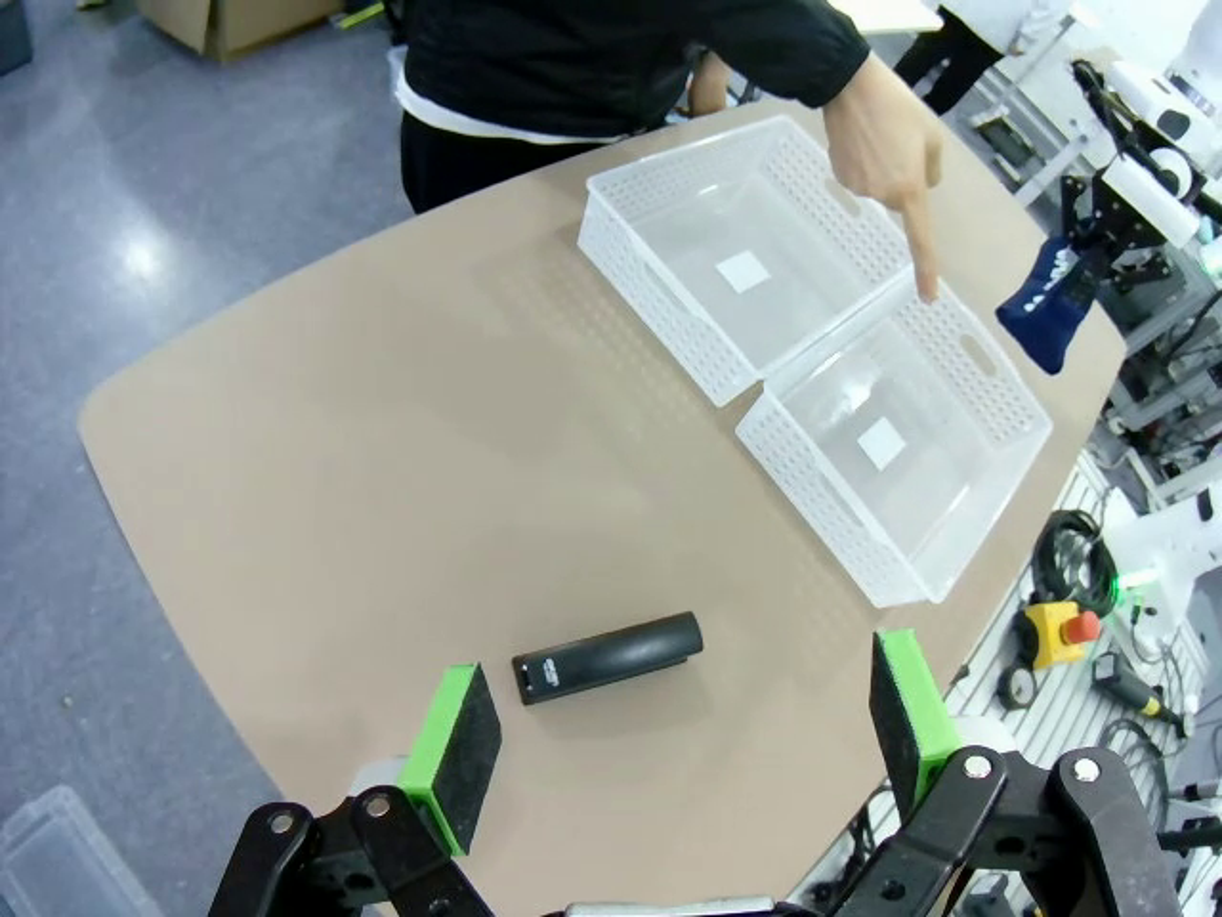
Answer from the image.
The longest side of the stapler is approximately 119 mm.
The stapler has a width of 31 mm.
